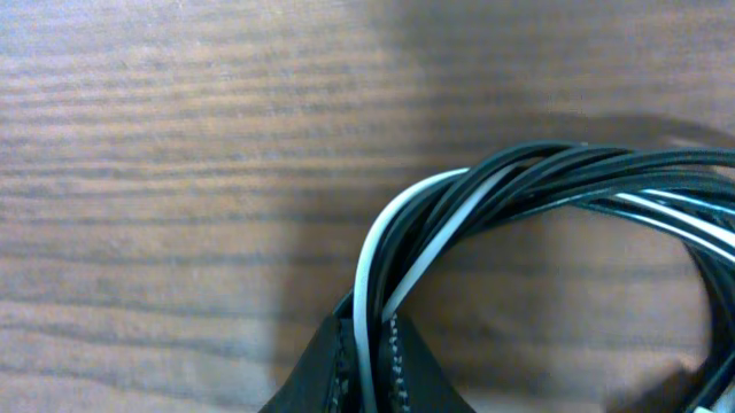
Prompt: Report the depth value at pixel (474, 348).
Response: 4.0 inches

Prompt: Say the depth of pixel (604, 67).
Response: 4.2 inches

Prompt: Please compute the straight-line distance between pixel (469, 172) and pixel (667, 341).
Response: 2.7 inches

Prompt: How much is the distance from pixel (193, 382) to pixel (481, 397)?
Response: 3.2 inches

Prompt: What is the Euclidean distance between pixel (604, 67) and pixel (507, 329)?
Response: 3.2 inches

